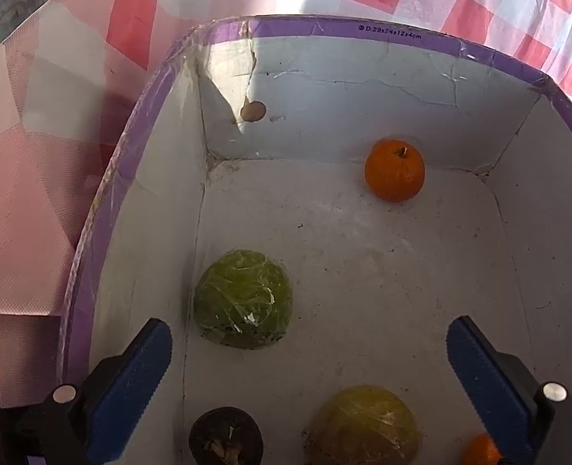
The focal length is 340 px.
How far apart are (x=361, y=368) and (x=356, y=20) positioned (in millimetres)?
207

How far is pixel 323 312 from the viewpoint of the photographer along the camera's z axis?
20.8 cm

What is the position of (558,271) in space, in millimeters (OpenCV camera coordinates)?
(182, 27, 175)

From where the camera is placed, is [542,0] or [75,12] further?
[542,0]

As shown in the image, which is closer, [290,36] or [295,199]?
[290,36]

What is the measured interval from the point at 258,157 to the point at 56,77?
17.1 centimetres

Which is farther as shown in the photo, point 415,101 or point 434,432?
point 415,101

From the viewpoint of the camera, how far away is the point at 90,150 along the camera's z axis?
0.133m

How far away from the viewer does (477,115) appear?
0.694 feet

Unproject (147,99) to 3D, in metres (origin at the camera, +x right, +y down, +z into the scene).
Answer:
(-0.061, -0.057, 0.133)

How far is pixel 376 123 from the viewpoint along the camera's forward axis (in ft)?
0.762

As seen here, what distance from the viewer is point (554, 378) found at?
0.163m

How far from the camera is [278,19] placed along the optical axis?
166mm

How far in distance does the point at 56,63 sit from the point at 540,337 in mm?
314

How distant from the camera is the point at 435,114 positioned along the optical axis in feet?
0.719

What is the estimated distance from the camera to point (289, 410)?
0.585 ft

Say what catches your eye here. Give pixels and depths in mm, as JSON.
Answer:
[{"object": "wrapped green fruit", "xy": [243, 299], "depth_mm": 179}, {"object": "orange", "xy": [393, 170], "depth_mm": 223}, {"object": "dark mangosteen", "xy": [225, 441], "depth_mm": 149}, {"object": "wrapped yellow fruit", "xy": [362, 436], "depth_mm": 145}]

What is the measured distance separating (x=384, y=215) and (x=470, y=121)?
9.8 cm
